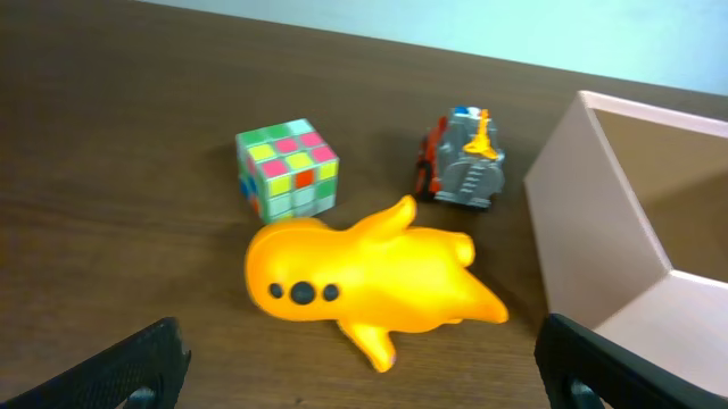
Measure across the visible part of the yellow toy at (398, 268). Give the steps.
True size ≈ 12.7 cm
Opposite edges: (279, 318), (470, 239)
Size in the image = √((470 - 279)² + (318 - 239)²) = 207 px
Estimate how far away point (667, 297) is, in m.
0.185
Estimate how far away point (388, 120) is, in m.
0.418
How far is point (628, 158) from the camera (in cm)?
33.7
